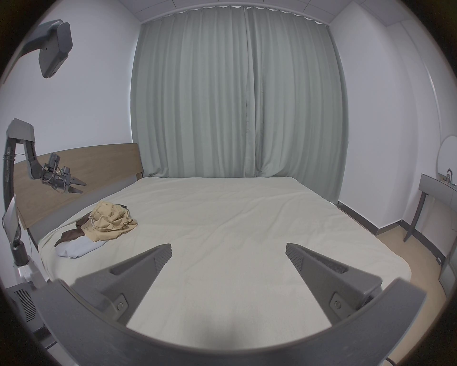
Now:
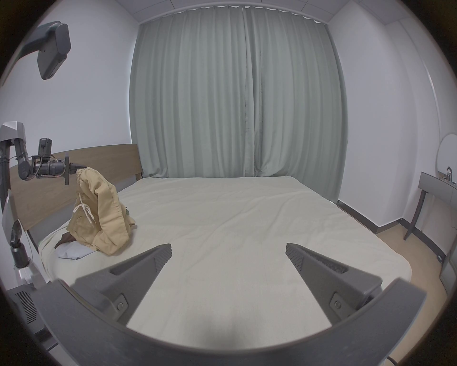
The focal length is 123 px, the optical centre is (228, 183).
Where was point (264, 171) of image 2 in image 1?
[264, 172]
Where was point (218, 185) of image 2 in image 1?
[218, 185]
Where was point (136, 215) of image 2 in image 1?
[136, 214]
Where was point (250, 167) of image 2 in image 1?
[250, 167]
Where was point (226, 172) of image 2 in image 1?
[226, 172]
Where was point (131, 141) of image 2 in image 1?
[131, 141]
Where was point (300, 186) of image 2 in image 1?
[300, 187]
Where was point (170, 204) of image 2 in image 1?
[171, 204]
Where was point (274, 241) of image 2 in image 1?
[274, 241]
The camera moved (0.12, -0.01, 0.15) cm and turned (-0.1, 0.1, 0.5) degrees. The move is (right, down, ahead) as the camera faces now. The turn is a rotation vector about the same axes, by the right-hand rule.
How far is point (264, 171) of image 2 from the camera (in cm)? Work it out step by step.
Same point in image 1: (264, 172)
Lens distortion: small
Corrected for the turn = (264, 172) rotated by (0.1, -0.1, -0.5) degrees = (264, 171)
Parallax in x = 264 − 264 = 0 px, too small to triangulate
Estimated depth ≈ 143.7 cm
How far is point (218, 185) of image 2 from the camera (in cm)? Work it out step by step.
Same point in image 1: (218, 185)
Lens distortion: small
Corrected for the turn = (218, 185) rotated by (0.1, -0.1, -0.5) degrees = (218, 185)
Parallax in x = 218 − 218 = 0 px, too small to triangulate
Estimated depth ≈ 117.5 cm
